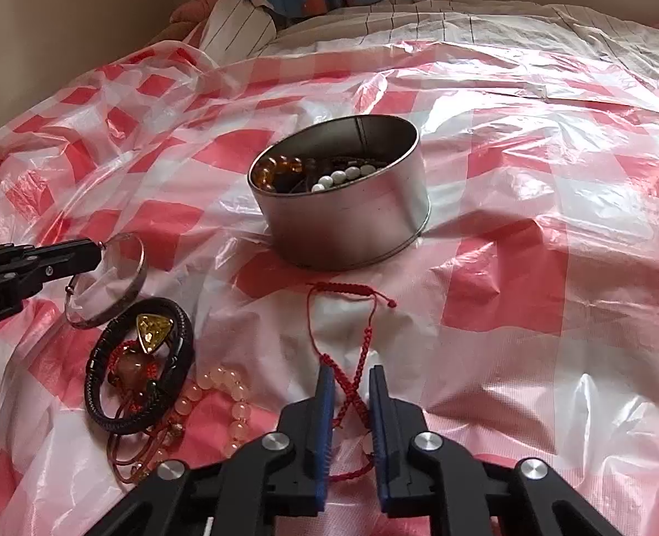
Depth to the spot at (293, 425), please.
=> About 8 cm from the camera.
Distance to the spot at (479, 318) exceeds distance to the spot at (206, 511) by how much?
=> It's 7 cm farther away.
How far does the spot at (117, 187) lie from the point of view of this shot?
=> The camera is 30 cm from the spot at (117, 187).
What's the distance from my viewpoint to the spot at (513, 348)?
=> I'd say 11 cm.
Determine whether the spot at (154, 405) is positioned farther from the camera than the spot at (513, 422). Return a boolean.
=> True
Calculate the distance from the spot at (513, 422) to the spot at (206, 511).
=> ~10 cm
